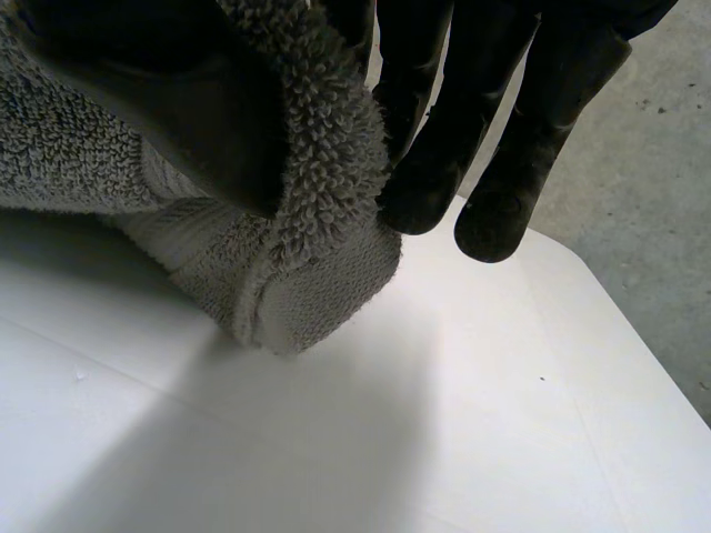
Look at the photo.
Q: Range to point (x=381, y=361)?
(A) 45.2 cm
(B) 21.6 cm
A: (B)
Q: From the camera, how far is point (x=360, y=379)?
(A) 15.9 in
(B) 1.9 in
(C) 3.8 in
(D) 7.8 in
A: (D)
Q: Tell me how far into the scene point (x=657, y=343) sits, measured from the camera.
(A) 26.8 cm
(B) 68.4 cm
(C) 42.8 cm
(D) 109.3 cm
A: (B)
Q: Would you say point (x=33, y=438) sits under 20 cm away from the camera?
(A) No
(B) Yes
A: (B)
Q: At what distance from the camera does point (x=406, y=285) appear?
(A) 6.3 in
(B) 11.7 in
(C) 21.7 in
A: (B)
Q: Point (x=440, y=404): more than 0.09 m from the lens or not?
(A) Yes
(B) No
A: (A)
